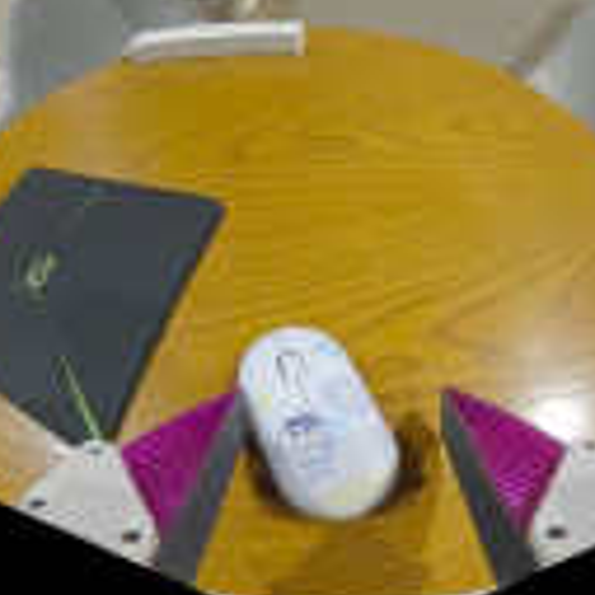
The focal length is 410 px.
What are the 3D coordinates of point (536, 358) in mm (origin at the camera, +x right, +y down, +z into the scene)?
(144, 42, 219)

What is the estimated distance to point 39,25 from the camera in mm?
725

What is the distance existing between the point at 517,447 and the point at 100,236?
29.9 cm

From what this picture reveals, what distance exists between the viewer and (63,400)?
0.220 m

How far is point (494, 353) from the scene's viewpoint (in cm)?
22.5

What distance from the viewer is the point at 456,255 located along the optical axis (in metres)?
0.266

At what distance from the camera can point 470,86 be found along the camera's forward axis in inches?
15.52

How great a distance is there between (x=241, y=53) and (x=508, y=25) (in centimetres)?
77.1

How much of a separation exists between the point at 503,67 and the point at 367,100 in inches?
31.26

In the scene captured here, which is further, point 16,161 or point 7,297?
point 16,161

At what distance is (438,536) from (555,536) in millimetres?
130

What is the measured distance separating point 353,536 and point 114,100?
1.583 ft

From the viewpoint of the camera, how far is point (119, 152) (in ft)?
1.154

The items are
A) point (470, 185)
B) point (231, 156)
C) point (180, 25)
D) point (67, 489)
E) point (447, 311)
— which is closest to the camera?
point (67, 489)

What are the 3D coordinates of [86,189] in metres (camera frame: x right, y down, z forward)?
(-0.190, -0.088, 0.321)

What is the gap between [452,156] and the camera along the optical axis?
32.3cm

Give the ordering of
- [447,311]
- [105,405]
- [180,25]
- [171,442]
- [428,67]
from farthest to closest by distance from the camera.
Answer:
[180,25] → [428,67] → [447,311] → [105,405] → [171,442]

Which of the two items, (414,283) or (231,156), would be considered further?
(231,156)

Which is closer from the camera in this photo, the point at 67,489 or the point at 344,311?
the point at 67,489

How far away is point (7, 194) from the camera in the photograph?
1.078 feet

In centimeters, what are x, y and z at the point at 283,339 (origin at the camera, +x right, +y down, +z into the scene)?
(-0.7, 2.1, 20.5)

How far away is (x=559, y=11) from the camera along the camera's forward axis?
69.1cm

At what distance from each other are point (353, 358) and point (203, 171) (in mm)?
202
